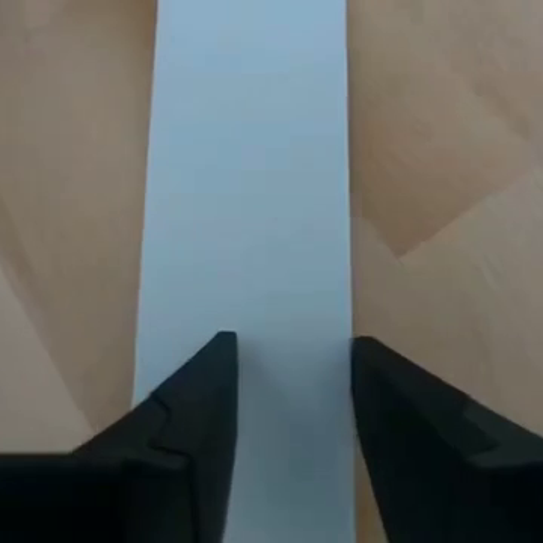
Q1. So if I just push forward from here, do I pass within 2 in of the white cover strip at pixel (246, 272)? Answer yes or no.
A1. yes

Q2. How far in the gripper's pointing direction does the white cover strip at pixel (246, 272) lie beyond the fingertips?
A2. About 12 mm, forward only.

